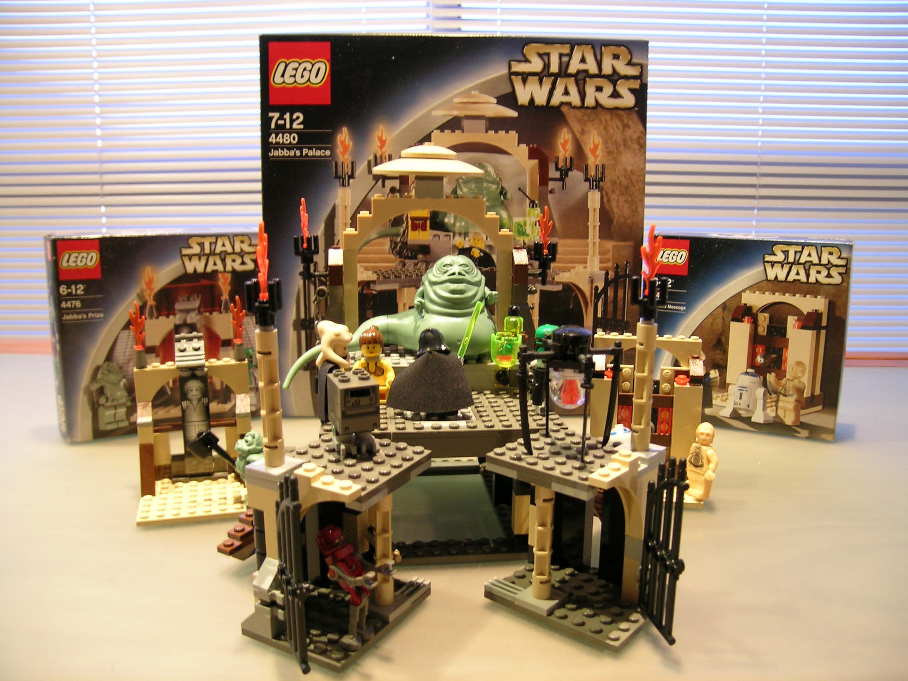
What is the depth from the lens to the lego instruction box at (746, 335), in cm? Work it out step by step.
Edges: (755, 238), (755, 430)
True size parallel to the image plane ≈ 14.9 cm
Size in the image = 430 − 238 = 192 px
Focal length ≈ 730 px
Distance from the camera = focal length × true size / size in the image = 730 × 14.9 / 192 = 56.7 cm
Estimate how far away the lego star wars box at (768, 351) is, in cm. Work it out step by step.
Edges: (755, 238), (756, 430)
True size parallel to the image plane ≈ 14.8 cm
Size in the image = √((756 − 755)² + (430 − 238)²) = 192 px
Distance from the camera = focal length × true size / size in the image = 730 × 14.8 / 192 = 56.3 cm
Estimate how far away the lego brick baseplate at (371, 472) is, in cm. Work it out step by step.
Edges: (294, 452), (429, 466)
True size parallel to the image plane ≈ 5.4 cm
Size in the image = √((429 − 294)² + (466 − 452)²) = 136 px
Distance from the camera = focal length × true size / size in the image = 730 × 5.4 / 136 = 29.0 cm
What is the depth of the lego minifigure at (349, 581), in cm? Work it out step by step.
Edges: (332, 525), (360, 648)
True size parallel to the image plane ≈ 4.8 cm
Size in the image = √((360 − 332)² + (648 − 525)²) = 126 px
Distance from the camera = focal length × true size / size in the image = 730 × 4.8 / 126 = 27.8 cm
